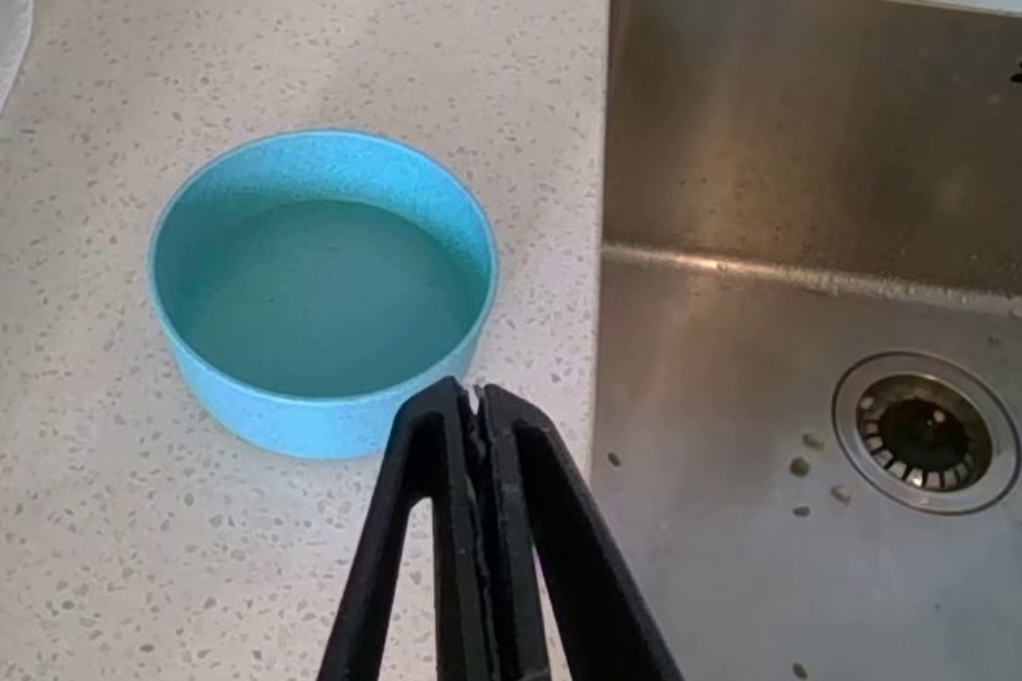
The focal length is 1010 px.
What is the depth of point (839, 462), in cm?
53.3
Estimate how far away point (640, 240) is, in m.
0.582
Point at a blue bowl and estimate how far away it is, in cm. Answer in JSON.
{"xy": [321, 243], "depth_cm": 37.4}
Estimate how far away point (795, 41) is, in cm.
48.1
